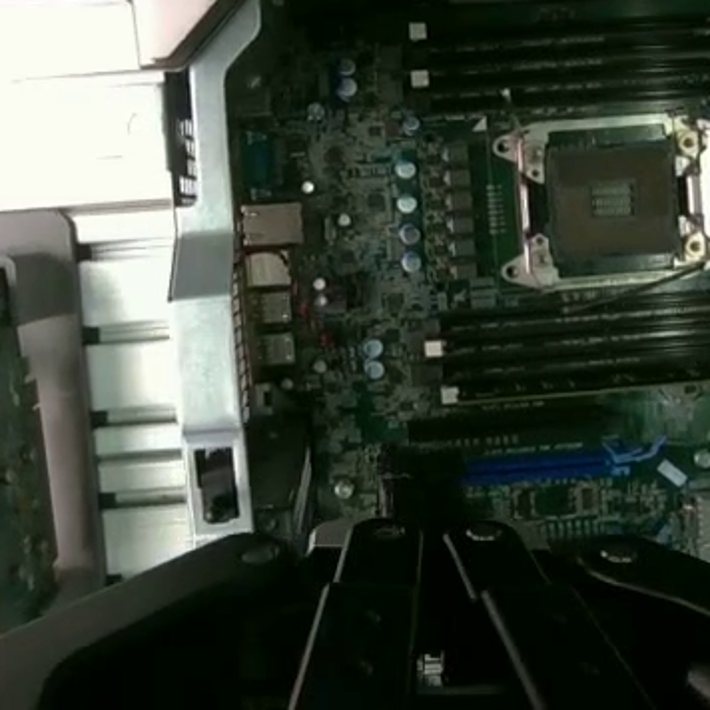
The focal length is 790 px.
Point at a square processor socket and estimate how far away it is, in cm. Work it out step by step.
Position in the image: (609, 192)
Endpoints: (550, 204), (677, 198)
Size in the image = √((677 − 550)² + (204 − 198)²) = 127 px
Actual size ≈ 5.8 cm
Distance from the camera = focal length × actual size ÷ size in the image = 790 × 5.8 ÷ 127 = 36.1 cm
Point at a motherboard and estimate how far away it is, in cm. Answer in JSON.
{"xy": [579, 276], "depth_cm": 35.2}
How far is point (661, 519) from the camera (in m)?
0.36
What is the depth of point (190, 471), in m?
0.20
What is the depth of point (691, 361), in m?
0.35
